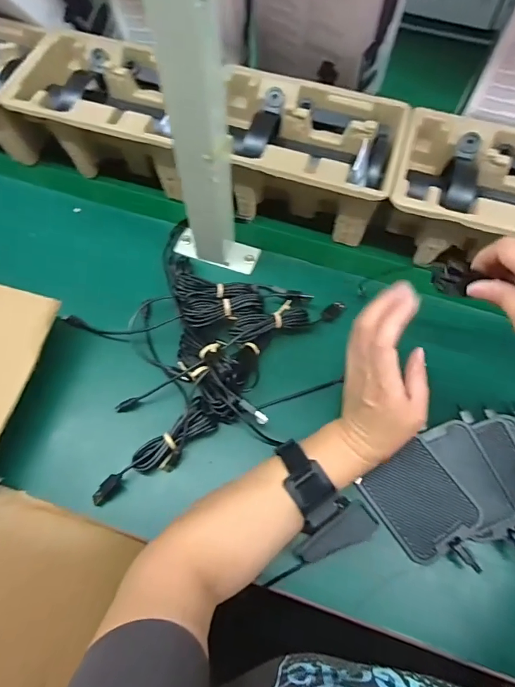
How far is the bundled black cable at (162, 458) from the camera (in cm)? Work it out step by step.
Edge pixels: (95, 506), (203, 408)
Real size: about 14.4 cm
Apparent size = sqrt((203 - 95)^2 + (506 - 408)^2) = 146 px
Focal length: about 420 px
Depth = focal length * real size / apparent size = 420 * 14.4 / 146 = 41.4 cm
